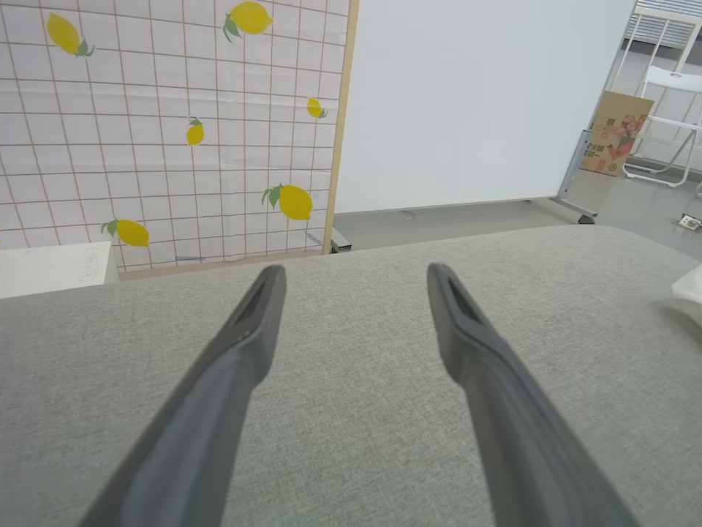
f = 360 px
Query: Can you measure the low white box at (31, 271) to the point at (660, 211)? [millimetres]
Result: 2474
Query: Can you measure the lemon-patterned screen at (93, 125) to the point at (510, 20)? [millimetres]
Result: 1091
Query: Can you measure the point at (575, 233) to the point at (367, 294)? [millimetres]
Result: 355
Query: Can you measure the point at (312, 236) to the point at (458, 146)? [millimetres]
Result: 601
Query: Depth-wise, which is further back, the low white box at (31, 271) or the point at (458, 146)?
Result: point at (458, 146)
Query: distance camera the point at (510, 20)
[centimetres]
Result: 98.8
